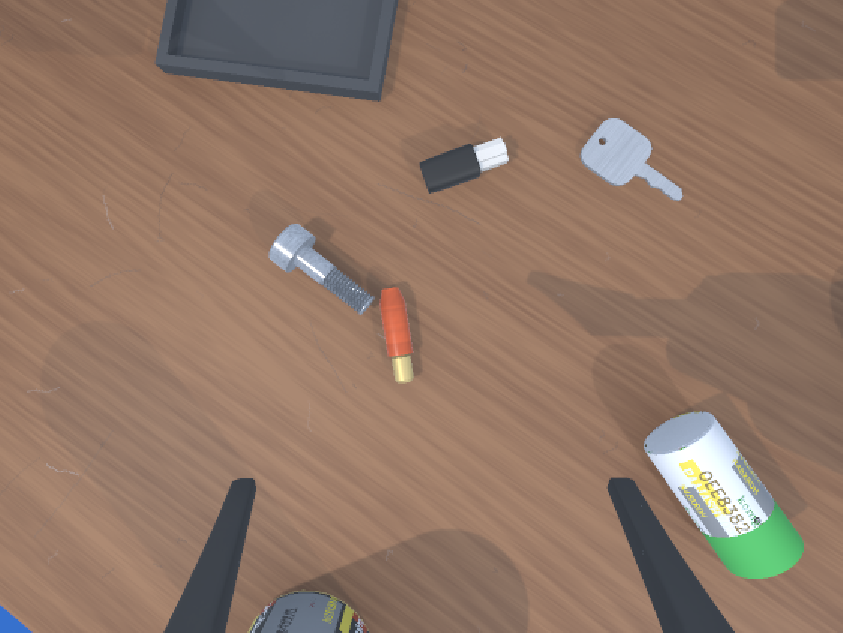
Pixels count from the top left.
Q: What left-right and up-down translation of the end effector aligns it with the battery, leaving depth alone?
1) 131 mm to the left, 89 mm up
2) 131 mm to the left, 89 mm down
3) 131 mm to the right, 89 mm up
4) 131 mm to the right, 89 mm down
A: 4
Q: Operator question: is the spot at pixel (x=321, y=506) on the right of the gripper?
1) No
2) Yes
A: 1
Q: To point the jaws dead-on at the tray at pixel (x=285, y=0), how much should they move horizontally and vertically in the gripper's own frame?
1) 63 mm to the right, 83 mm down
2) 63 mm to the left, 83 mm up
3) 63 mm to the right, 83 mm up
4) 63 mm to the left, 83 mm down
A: 2
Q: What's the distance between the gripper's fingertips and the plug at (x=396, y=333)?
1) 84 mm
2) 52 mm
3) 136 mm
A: 3
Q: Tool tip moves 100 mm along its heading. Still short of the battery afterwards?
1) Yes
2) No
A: 2
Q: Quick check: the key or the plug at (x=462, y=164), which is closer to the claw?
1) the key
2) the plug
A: 2
